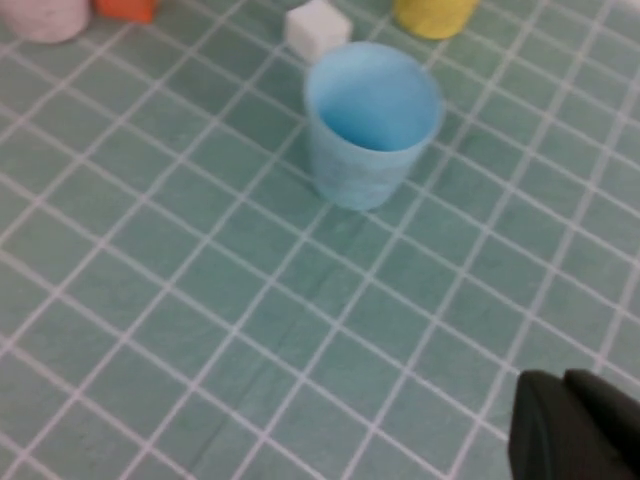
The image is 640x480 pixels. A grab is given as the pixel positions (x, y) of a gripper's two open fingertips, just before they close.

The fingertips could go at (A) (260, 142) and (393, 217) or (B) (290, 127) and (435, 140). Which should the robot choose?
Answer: B

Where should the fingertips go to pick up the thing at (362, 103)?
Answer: [[294, 103], [433, 152]]

